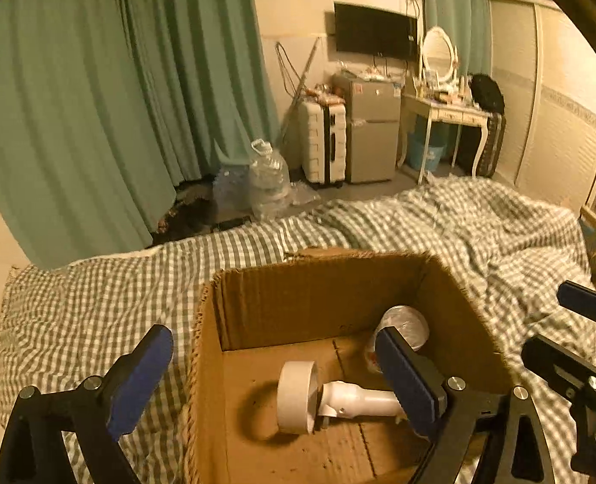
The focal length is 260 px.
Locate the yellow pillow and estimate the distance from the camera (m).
I can't spot any yellow pillow.
From where the camera stands, is the white suitcase or the spot at (302, 303) closer?
the spot at (302, 303)
The spot at (268, 82) and the spot at (403, 301): which of them is farther from the lens?
the spot at (268, 82)
What's the z-distance of the spot at (101, 189) from the camera in m? Round it.
1.0m
If I drew a straight line from the small fridge at (372, 129) to the spot at (230, 142), how long would it be in m? Round it.
1.1m
At which pixel can you see the green-and-white checked blanket, and how far away, in m?
(477, 228), 0.5m
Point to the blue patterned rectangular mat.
I'd need a view that shows the blue patterned rectangular mat, and this one doesn't.
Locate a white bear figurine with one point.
I can't answer that: there isn't a white bear figurine in the photo.
